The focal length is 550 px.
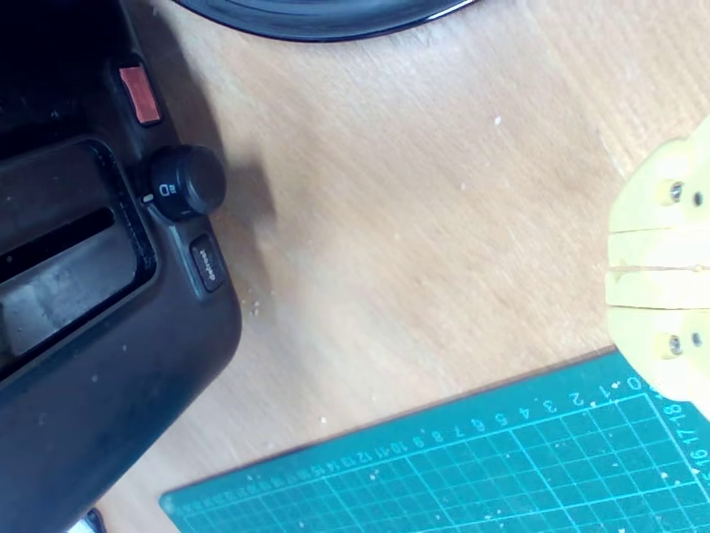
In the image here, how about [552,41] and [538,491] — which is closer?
[552,41]

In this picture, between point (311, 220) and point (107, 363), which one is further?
point (311, 220)

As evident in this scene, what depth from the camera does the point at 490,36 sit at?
260 millimetres

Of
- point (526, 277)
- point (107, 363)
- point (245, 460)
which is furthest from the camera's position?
point (245, 460)

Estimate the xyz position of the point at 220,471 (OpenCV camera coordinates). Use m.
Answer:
(-0.114, 0.173, 0.448)

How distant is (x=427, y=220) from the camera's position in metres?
0.301

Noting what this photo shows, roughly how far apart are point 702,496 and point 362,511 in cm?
21.2

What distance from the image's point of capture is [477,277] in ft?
0.994

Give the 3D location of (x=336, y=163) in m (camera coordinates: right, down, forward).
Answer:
(-0.010, -0.058, 0.308)

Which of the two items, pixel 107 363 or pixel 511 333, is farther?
pixel 511 333

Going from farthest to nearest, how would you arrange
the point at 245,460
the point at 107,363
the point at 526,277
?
1. the point at 245,460
2. the point at 526,277
3. the point at 107,363

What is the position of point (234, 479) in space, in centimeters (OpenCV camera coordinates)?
(-9.9, 17.7, 44.1)

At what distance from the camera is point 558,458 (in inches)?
12.75

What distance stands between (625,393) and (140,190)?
268 mm

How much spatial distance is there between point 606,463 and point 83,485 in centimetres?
27.0

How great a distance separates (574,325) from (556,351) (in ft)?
0.059

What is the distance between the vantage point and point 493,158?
27.8cm

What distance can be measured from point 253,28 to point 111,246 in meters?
0.132

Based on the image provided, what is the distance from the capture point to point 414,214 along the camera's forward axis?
0.303 m

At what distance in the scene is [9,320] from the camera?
0.637 feet

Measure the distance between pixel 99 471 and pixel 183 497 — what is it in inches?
11.14

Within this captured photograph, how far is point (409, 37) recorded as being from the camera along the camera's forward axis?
0.272m

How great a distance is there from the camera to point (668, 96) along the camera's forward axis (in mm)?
244
